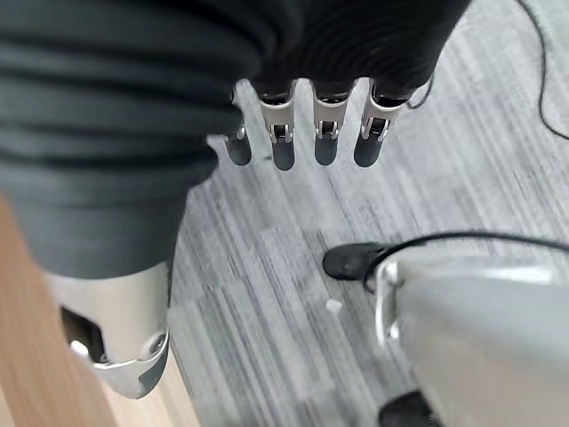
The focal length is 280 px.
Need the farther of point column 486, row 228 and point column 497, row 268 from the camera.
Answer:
Point column 486, row 228 is more distant.
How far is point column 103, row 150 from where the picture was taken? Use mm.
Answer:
It's about 47 mm away.
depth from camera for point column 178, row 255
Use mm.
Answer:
Close to 591 mm.
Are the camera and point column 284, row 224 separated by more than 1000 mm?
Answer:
No.
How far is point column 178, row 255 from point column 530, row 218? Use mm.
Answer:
It's about 636 mm.
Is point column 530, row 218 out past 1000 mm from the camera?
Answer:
No.
